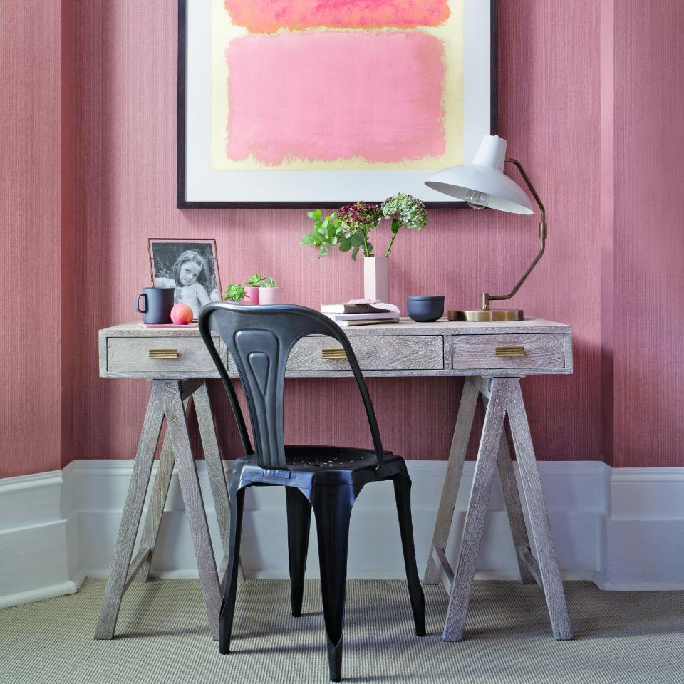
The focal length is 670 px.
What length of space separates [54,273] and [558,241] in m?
1.67

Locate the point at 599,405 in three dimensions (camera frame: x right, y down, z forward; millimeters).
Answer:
(886, 217, 2312)

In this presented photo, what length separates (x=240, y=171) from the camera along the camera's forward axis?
7.41 feet

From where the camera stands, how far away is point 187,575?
2.26 meters

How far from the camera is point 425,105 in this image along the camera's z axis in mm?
2242

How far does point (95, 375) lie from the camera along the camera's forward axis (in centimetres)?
231

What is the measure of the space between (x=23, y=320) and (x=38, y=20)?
0.95 m

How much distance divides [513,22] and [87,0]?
144 centimetres

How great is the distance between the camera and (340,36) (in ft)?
7.31

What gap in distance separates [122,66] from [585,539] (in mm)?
2232

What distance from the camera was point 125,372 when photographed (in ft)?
5.96

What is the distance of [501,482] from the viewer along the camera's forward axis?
214 centimetres

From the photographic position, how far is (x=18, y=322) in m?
2.12

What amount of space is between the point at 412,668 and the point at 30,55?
6.94ft

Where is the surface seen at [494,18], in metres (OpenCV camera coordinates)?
(0.50, -1.07, 2.22)

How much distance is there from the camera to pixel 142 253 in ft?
7.53

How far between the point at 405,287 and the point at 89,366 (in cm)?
112

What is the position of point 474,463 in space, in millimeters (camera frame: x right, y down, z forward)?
(452, 415, 2299)
